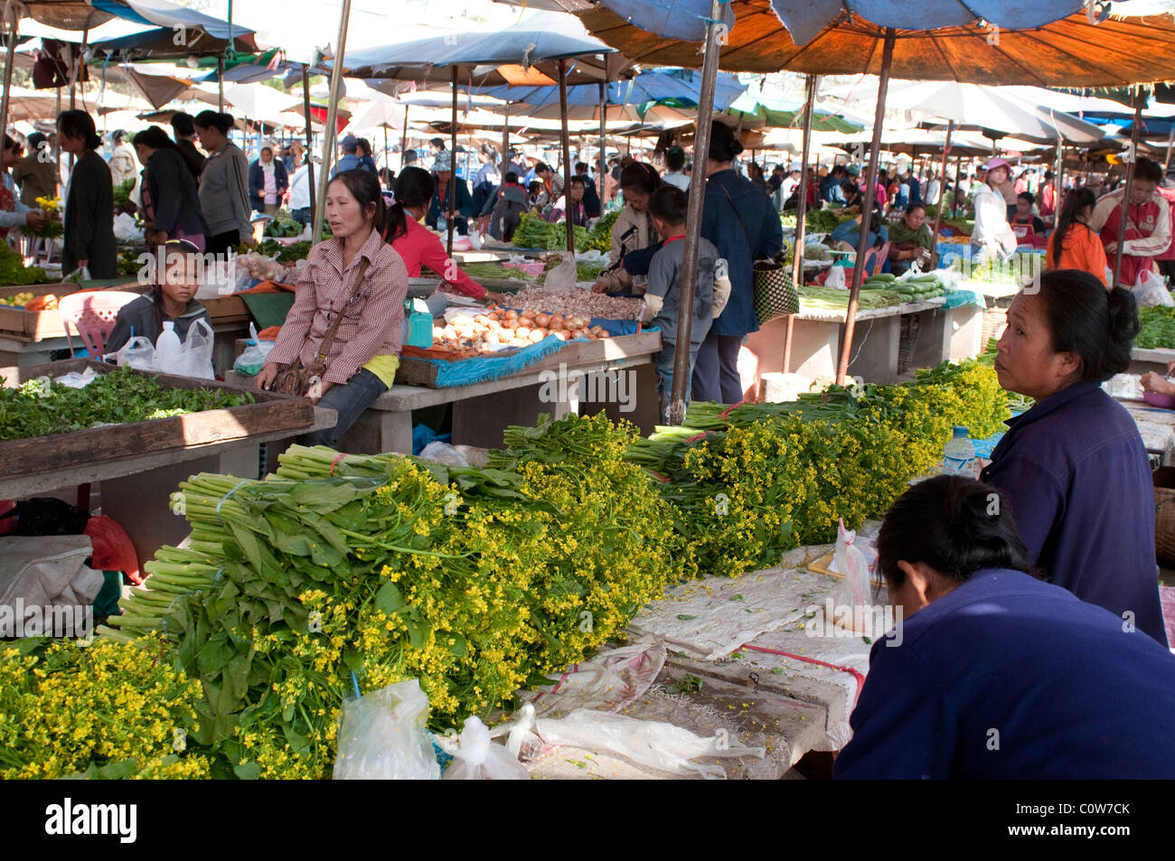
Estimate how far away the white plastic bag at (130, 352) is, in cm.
461.3
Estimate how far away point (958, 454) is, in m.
4.375
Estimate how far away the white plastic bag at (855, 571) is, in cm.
315.4
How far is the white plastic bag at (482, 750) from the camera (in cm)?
203.5
